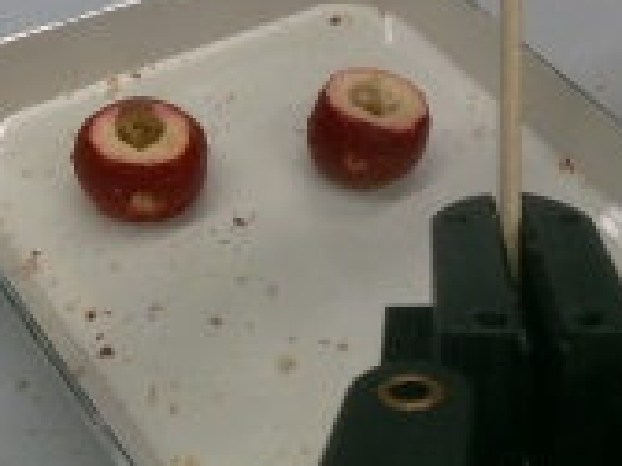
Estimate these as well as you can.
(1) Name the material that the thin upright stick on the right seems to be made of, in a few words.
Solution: Light-coloured wood
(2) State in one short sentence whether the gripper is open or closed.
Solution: The gripper is closed around a thin stick.
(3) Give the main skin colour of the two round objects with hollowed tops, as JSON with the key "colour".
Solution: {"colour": "red"}
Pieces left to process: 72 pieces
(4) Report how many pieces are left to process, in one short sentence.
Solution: There are 72 pieces left to process.
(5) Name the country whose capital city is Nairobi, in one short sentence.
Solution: Nairobi is the capital of Kenya.
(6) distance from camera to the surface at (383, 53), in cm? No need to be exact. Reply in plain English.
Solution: The estimated depth of the surface at (383, 53) from the camera is 24 centimetres.
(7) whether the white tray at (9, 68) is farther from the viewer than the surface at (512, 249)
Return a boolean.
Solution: true
